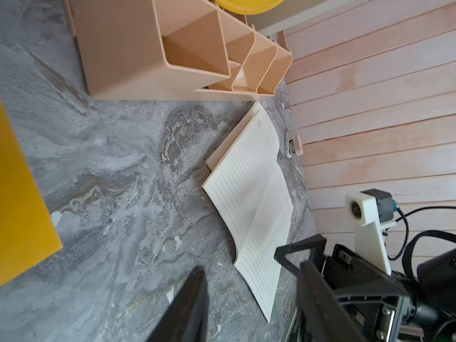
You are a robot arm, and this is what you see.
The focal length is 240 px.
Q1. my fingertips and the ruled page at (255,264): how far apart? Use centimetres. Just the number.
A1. 32.0

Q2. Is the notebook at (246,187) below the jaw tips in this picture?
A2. no

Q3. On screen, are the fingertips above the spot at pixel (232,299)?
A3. yes

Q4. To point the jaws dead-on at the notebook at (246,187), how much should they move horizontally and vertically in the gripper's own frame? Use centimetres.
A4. left: 1.1; down: 15.2

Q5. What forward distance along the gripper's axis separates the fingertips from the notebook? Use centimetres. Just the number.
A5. 24.7

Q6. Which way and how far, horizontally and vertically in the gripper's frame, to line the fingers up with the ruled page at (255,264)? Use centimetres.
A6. right: 0.4; down: 25.5

